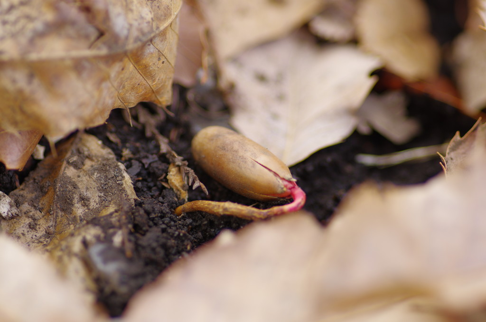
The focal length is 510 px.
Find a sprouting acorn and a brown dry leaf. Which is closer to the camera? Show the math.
Sprouting acorn: at (242, 175), depth ≈ 10.0 cm
Brown dry leaf: at (297, 94), depth ≈ 13.5 cm
Comparison: 10.0 < 13.5
Answer: sprouting acorn
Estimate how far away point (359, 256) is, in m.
0.073
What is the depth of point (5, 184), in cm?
10.0
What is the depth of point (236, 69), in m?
0.140
